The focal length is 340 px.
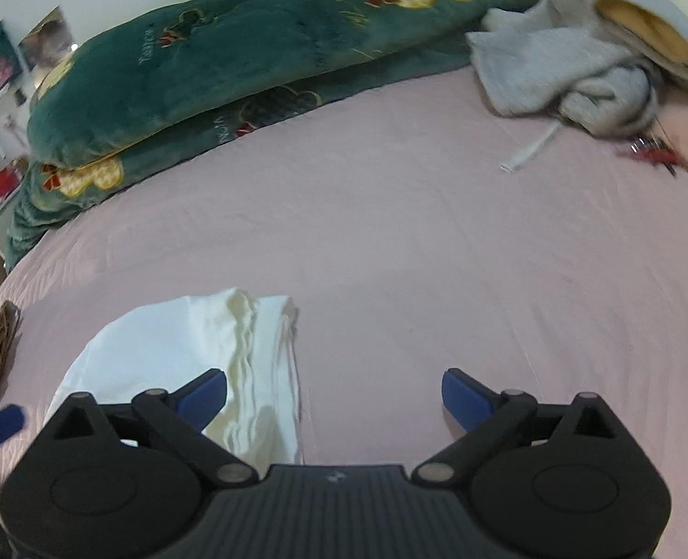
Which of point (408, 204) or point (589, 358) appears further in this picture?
point (408, 204)

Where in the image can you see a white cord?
[529,153]

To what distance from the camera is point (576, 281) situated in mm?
195

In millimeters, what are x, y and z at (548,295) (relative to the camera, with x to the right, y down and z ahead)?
(134, 10, 196)

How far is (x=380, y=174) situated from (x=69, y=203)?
74.0 centimetres

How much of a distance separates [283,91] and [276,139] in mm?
133

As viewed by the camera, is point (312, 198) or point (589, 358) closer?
point (589, 358)

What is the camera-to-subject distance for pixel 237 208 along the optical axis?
0.390 meters

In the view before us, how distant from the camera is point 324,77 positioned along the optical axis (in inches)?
22.29

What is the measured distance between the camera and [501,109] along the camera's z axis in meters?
0.390

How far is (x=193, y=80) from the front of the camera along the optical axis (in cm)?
50.3

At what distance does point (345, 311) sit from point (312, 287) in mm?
39

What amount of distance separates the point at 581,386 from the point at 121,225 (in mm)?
628

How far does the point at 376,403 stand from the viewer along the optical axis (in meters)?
0.183

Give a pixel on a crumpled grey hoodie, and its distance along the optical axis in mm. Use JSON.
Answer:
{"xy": [584, 63], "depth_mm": 288}

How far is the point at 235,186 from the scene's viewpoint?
44.3cm

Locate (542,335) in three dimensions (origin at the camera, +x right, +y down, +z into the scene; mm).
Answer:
(119, 32, 179)

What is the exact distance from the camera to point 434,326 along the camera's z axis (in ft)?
0.680

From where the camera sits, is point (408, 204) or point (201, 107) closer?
point (408, 204)
